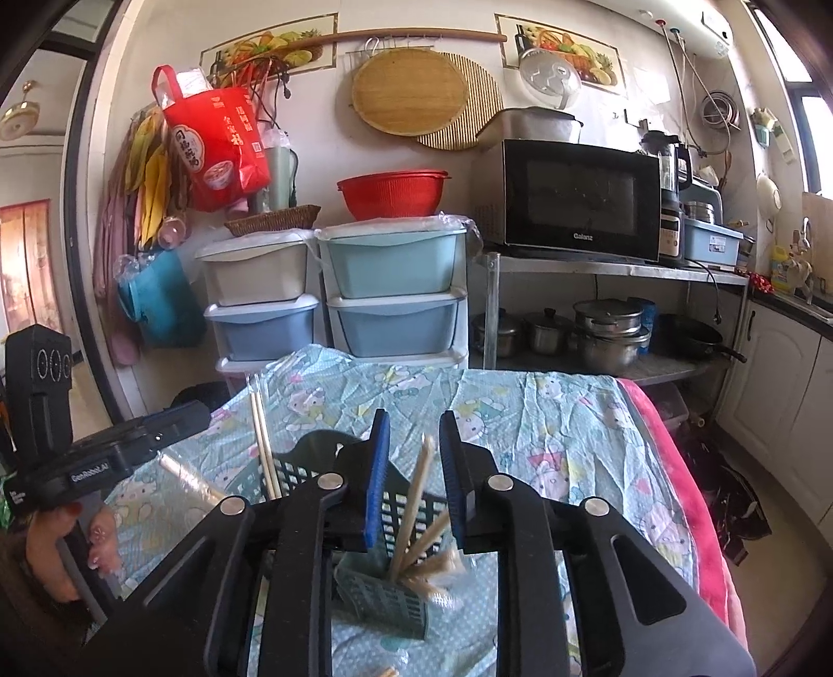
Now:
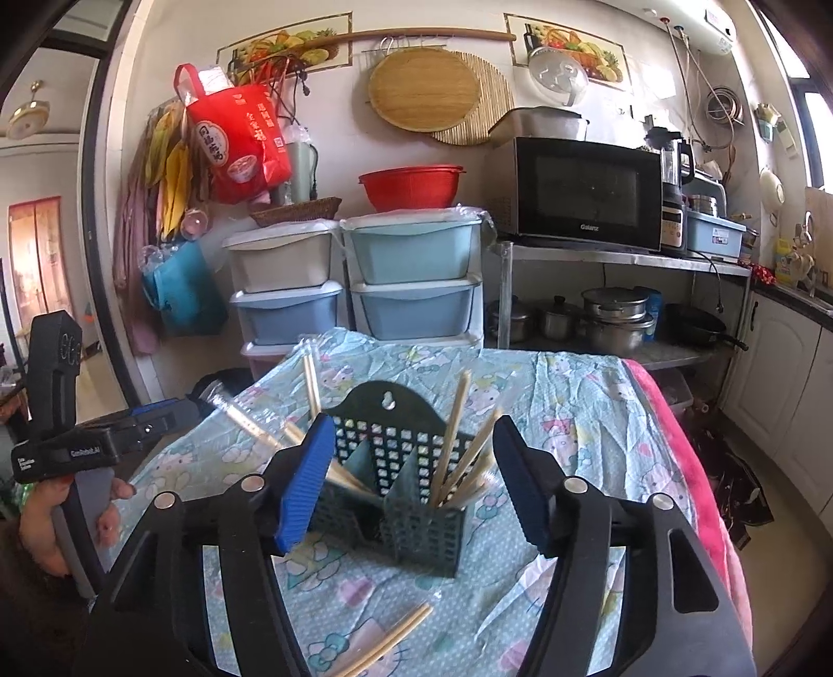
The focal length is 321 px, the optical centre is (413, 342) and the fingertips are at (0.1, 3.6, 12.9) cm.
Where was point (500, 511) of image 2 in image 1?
[479, 564]
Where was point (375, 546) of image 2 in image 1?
[336, 603]
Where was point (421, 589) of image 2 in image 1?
[386, 650]
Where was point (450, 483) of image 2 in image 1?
[417, 548]
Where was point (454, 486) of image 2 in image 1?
[423, 552]
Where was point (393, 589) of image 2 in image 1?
[357, 649]
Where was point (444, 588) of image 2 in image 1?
[412, 650]
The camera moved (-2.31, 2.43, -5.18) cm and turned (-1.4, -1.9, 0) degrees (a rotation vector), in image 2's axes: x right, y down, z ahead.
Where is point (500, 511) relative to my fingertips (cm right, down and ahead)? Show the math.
Match in image 1: (479, 564)
Lens distortion: too large to triangulate
Estimated depth ≈ 30.7 cm
Right of the camera ≈ 9.6 cm
Down from the camera ≈ 18.5 cm
Offset = (right, down, depth) - fingertips = (9.6, 18.5, 30.7) - (0.1, 3.6, 12.9) = (9.5, 14.9, 17.8) cm
Is that point where the fingertips would close? no
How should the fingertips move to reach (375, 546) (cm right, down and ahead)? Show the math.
Match in image 1: (336, 603)
Lens distortion: too large to triangulate
Estimated depth ≈ 26.6 cm
Right of the camera ≈ -3.7 cm
Down from the camera ≈ 20.0 cm
Offset = (right, down, depth) - fingertips = (-3.7, 20.0, 26.6) - (0.1, 3.6, 12.9) = (-3.8, 16.4, 13.7) cm
Is that point where the fingertips would close? no
